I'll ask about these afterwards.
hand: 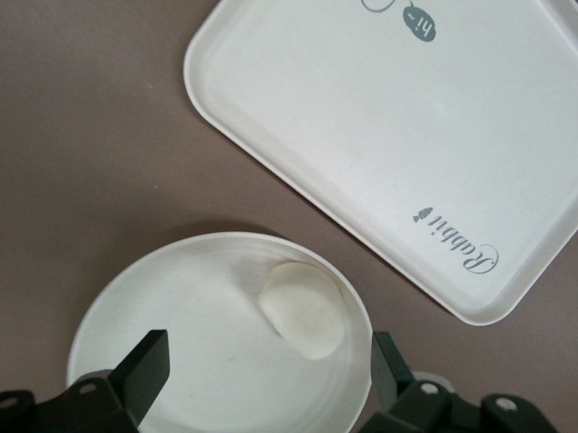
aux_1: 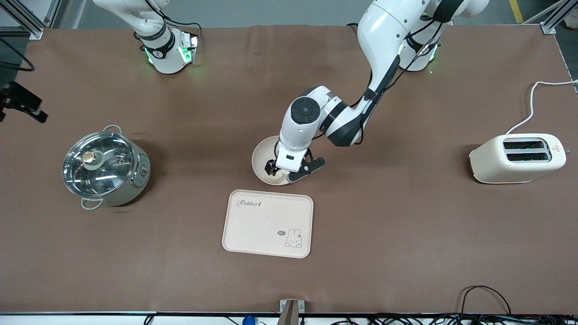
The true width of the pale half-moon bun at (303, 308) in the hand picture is 6.4cm.
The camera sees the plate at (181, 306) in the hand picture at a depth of 23.5cm.
